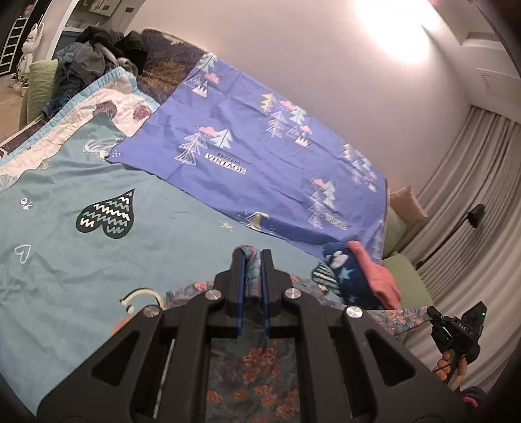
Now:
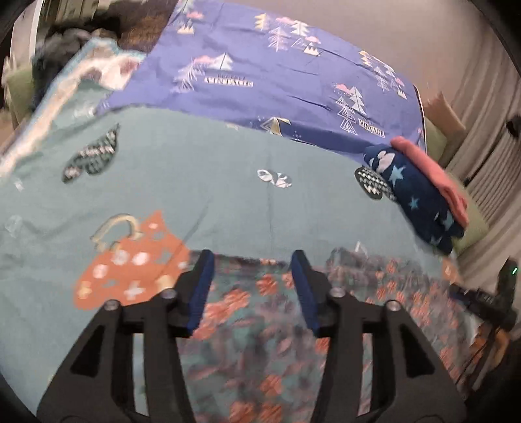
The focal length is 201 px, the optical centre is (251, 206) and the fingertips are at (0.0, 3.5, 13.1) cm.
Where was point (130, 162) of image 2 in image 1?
[145, 237]
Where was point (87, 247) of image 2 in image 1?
[115, 306]
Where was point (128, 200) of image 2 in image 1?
[147, 277]
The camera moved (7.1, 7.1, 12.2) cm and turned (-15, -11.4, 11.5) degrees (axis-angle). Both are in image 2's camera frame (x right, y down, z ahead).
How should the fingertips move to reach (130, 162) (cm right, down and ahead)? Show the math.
In image 1: (145, 237)
Lens distortion: too large to triangulate
Estimated depth ≈ 27.6 cm
Right of the camera ≈ -19.7 cm
Down from the camera ≈ -7.0 cm
From the fingertips = (right, down, depth) − fingertips = (-19.7, -7.0, 27.6) − (0.0, 3.5, 13.1) = (-19.7, -10.5, 14.5) cm
Between the fingers? no
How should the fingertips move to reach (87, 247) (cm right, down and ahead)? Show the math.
In image 1: (115, 306)
Lens distortion: too large to triangulate
Estimated depth ≈ 18.1 cm
Right of the camera ≈ -20.3 cm
Down from the camera ≈ 5.1 cm
From the fingertips = (right, down, depth) − fingertips = (-20.3, 5.1, 18.1) − (0.0, 3.5, 13.1) = (-20.3, 1.6, 5.0) cm
Between the fingers? no
